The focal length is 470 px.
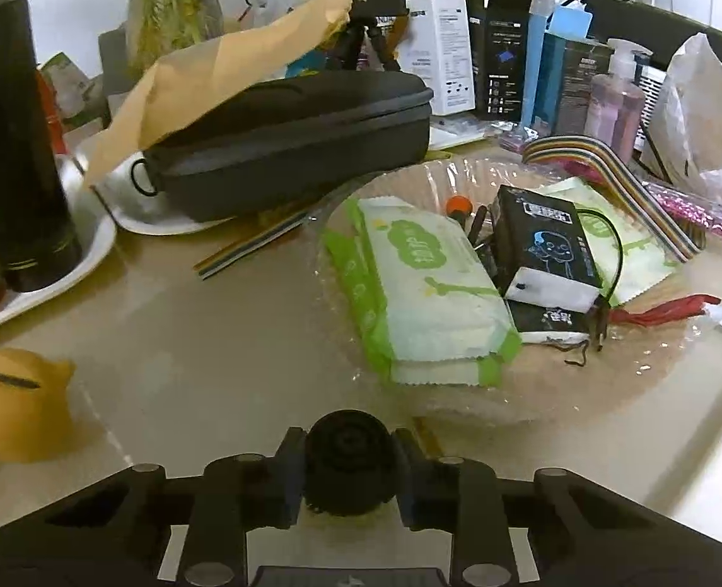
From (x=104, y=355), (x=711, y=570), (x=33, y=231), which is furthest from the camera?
(x=33, y=231)

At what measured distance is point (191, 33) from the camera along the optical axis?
0.393m

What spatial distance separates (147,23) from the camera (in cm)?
37.8

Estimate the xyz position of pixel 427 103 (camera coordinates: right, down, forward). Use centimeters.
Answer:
(4.9, -13.8, 32.2)

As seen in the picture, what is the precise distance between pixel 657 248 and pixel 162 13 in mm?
467

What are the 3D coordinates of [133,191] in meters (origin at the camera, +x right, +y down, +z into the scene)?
(-0.182, -0.084, 0.343)

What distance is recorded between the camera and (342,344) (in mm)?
233

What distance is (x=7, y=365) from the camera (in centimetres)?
16.4

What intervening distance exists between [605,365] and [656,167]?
12.74 inches

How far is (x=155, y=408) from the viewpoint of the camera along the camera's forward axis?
0.668ft

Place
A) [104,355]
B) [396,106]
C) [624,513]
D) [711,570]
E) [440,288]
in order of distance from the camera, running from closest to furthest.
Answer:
[711,570]
[624,513]
[440,288]
[104,355]
[396,106]

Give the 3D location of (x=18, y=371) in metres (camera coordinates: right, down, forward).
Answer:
(-0.149, 0.031, 0.164)

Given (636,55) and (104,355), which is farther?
(636,55)

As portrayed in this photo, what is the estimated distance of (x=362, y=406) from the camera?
8.21 inches

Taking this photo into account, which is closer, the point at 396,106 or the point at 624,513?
the point at 624,513

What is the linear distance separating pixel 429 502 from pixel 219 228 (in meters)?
0.278

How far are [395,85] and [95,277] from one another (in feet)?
0.816

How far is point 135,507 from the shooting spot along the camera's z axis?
2.68 inches

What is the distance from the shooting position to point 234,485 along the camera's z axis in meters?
0.083

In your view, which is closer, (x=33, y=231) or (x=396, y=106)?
(x=33, y=231)

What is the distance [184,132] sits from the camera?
0.261 meters

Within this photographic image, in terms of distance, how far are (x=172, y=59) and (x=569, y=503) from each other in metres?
0.328
